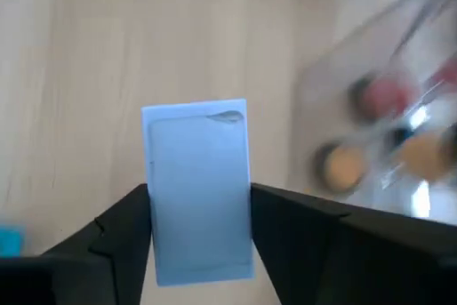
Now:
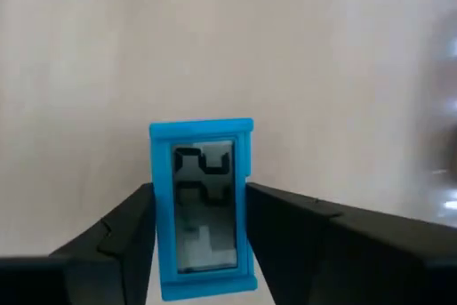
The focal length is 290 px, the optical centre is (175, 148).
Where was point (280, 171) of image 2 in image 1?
hidden
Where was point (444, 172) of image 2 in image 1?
[313, 183]
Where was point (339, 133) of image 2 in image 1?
hidden
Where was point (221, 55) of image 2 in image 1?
[120, 96]
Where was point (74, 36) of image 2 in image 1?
[6, 85]
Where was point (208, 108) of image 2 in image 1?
[110, 135]
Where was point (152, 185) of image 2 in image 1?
on the gripper
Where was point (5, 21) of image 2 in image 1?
out of view
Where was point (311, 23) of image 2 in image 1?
[191, 73]
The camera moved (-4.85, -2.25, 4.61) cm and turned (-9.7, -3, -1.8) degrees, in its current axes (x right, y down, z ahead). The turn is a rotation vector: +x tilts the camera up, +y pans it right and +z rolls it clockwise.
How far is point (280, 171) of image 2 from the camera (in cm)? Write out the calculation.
Same point in image 1: hidden, so can't triangulate
Depth: about 15.4 cm
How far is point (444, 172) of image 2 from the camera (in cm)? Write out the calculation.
Same point in image 1: (313, 183)
Lens distortion: small
With the camera's turn undone = (313, 183) rotated by (9.7, 3, 1.8) degrees = (331, 139)
Disparity in x = 331 - 444 = -113 px
Pixels from centre = 331 - 175 = 156 px
Depth = (focal length * move right - pixels from centre * move ahead) / disparity = (290 * (-4.85) - 156 * 4.61) / (-113) = (-1406.5 - 719.16) / (-113) = -2125.66 / (-113) = 18.8 cm
